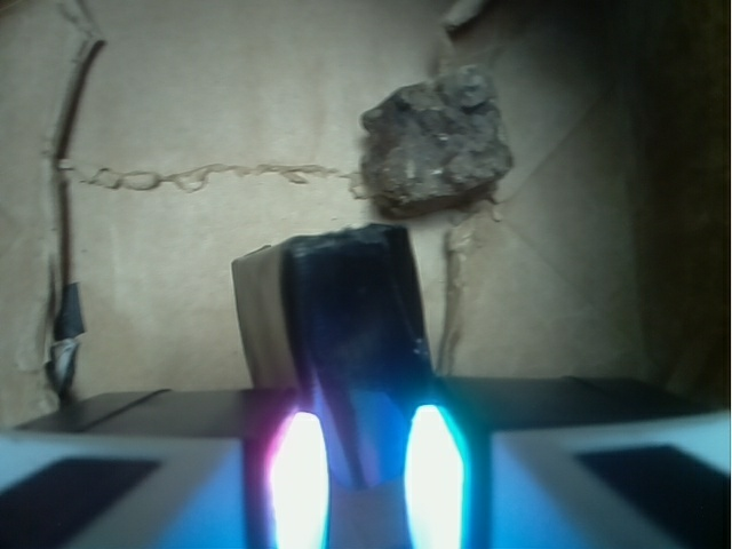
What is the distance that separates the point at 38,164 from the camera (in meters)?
0.099

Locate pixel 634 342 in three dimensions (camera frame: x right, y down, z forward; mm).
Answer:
(81, 18, 101)

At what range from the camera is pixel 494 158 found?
0.078 m

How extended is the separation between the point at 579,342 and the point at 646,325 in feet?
0.066

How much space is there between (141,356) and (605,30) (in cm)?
15.9

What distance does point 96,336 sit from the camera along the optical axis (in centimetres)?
9.9

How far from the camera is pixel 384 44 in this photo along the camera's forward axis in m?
0.103

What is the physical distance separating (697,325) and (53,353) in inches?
6.77

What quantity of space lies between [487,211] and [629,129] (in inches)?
1.87

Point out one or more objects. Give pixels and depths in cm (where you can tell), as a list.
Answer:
- rough brown rock [437, 140]: 7.9 cm
- black box [349, 310]

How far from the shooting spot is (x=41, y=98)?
99mm

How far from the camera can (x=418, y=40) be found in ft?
0.340

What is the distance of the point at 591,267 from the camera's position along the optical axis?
0.335ft

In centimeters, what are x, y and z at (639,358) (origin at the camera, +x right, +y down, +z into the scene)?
(8.2, 2.2, 10.1)

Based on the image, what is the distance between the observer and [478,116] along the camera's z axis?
0.076 meters
